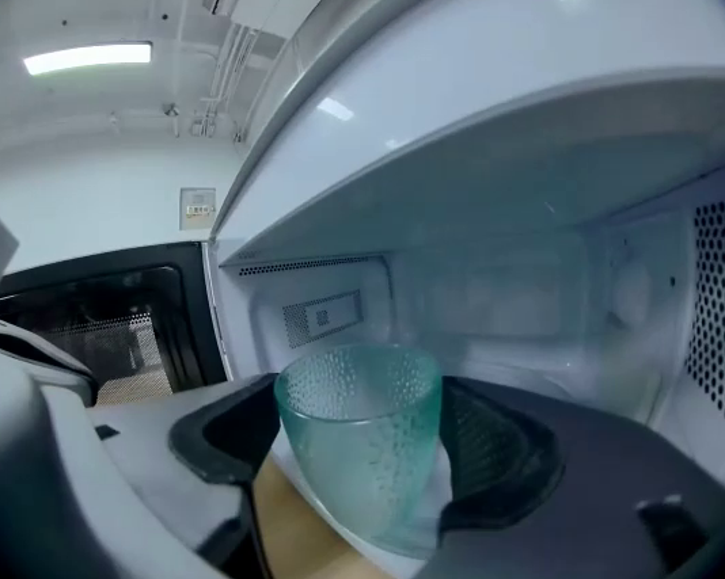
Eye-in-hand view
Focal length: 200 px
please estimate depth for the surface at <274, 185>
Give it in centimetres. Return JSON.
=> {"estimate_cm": 5.9}
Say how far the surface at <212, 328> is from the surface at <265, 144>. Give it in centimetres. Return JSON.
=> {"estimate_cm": 18.1}
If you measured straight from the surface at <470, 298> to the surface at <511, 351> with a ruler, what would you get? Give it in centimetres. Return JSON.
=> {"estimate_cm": 9.0}
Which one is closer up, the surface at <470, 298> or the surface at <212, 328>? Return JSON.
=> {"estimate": "surface at <212, 328>"}
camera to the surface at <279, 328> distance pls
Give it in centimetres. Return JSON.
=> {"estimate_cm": 23.0}
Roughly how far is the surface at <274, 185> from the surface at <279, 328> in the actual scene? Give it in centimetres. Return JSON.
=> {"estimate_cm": 20.1}
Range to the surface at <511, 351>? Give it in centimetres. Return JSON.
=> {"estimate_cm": 23.0}
